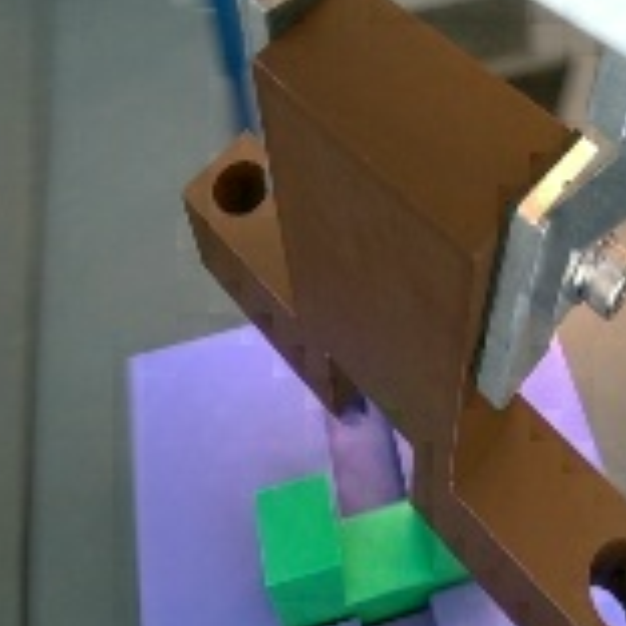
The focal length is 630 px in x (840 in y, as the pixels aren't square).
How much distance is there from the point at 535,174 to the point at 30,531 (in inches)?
13.34

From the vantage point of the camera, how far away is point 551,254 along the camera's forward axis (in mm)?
115

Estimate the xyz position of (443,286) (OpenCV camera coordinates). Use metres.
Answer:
(0.027, -0.004, 0.130)

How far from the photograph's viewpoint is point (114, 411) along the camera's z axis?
39.8cm

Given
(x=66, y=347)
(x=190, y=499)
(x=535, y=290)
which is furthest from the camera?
(x=66, y=347)

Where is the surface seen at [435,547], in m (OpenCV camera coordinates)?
(0.056, 0.080, 0.276)

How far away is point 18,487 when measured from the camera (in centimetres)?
37.0

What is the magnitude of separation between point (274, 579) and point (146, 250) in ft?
0.859

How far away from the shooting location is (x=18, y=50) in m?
0.524

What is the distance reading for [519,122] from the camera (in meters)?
0.133

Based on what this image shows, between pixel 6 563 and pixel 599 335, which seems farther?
pixel 599 335

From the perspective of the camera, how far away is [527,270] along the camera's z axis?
118 millimetres

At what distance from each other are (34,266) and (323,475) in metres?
0.288

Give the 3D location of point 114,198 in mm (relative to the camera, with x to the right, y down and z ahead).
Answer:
(-144, -62, 476)

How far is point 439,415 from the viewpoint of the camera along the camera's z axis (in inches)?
6.33

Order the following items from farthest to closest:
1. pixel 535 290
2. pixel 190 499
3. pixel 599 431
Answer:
pixel 599 431 > pixel 190 499 > pixel 535 290

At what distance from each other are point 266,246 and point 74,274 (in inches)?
10.38

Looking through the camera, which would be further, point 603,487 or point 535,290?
point 603,487

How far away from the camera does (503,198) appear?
0.408 feet

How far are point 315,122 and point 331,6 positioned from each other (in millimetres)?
29

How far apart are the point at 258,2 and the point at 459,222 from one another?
65 millimetres

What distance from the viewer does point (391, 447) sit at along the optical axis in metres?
0.336

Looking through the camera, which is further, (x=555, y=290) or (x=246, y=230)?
(x=246, y=230)
